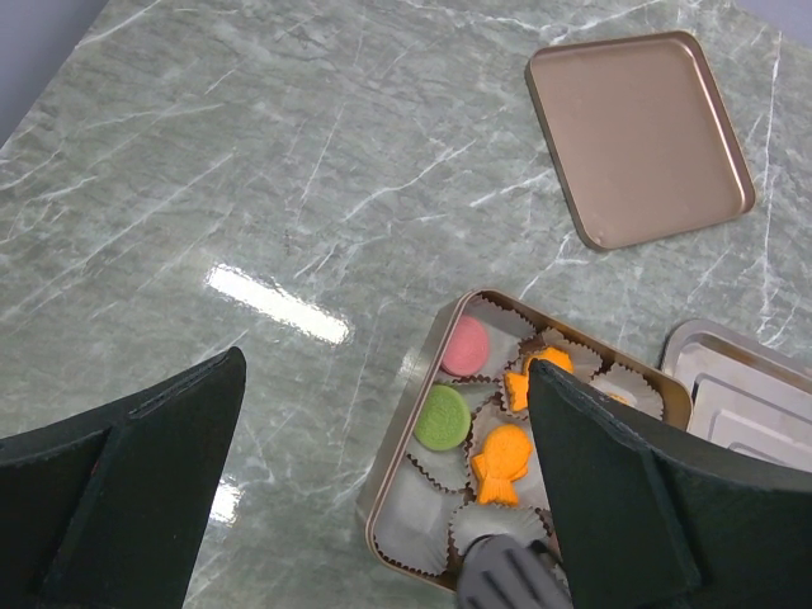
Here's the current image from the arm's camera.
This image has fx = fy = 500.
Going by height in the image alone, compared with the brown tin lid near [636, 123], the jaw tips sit lower.
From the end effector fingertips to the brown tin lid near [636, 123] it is 40.9 cm.
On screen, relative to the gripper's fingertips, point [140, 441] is lower.
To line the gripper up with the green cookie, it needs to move 3.2 cm right.
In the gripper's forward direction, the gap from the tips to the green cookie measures 7.2 cm.
